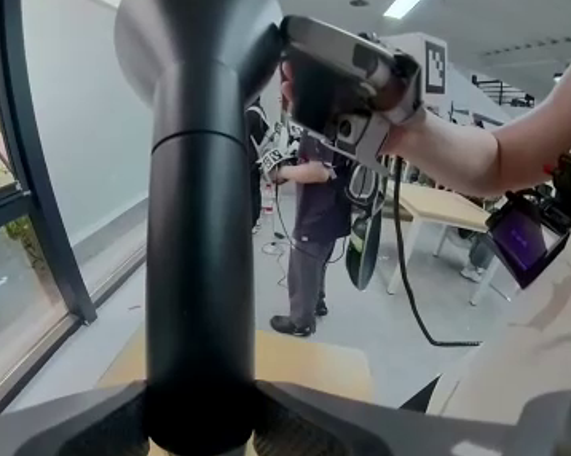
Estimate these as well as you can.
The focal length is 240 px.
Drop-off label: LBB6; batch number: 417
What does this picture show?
It shows a close-up of a black cylindrical object in front of a bright indoor room, with a person in dark clothes standing behind it and someone's arm wearing a device on the right.
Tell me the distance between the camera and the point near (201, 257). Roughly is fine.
0.09 metres
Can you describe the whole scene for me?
A black cylindrical object fills the left-centre foreground, with dark gripper-like parts along the bottom edge and a bare arm with a device strapped near the hand on the right. Behind them, a person in dark clothes and black shoes stands on a pale grey floor. There are wood-topped tables, trailing cables and a dark-framed window on the left.
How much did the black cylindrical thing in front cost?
Can't tell from the photo.
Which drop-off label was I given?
The drop-off label is LBB6.
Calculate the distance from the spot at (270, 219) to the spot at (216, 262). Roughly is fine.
3.15 metres
